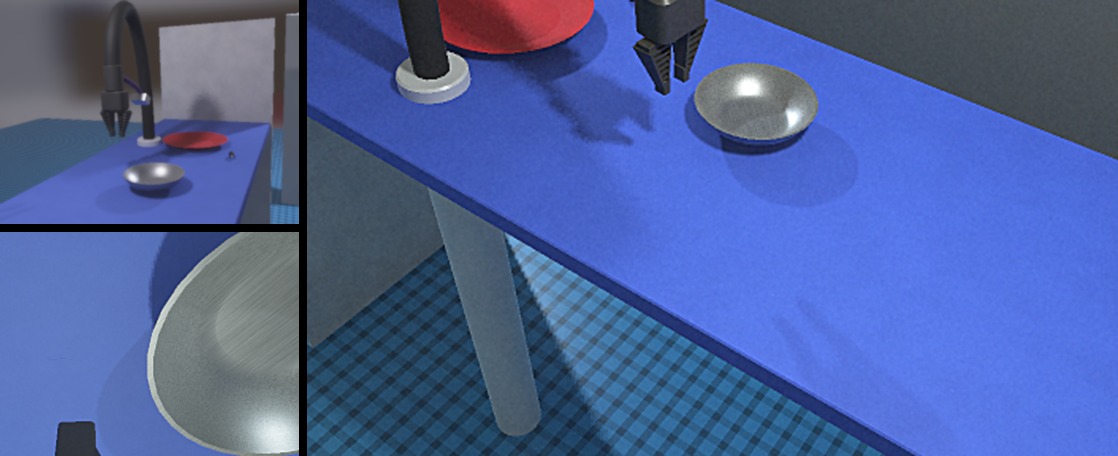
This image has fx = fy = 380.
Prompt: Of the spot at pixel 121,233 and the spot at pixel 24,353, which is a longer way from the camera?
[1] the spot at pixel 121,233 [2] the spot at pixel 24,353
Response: 2

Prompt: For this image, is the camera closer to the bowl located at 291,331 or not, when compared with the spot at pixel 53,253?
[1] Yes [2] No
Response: 2

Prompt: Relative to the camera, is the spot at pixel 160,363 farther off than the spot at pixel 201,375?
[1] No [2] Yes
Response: 1

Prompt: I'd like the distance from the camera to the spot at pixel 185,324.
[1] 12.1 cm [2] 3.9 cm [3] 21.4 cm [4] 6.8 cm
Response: 3

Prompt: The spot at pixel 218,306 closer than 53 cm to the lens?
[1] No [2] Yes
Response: 2

